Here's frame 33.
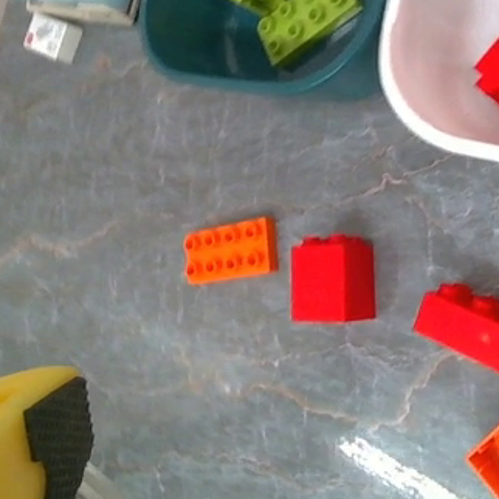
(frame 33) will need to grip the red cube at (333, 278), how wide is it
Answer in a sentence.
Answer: To grasp the red cube at (333, 278), the gripper must open about 0.042 m.
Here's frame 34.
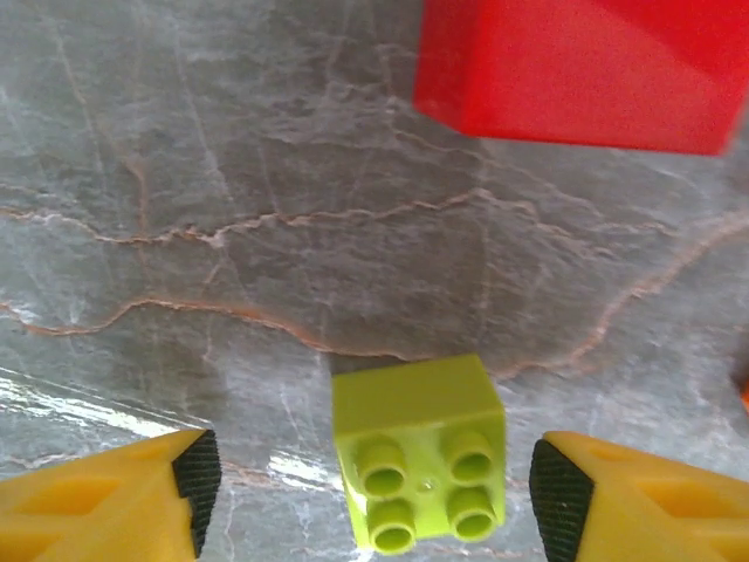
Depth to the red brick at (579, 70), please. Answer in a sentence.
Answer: The red brick at (579, 70) sits 0.047 m from the camera.
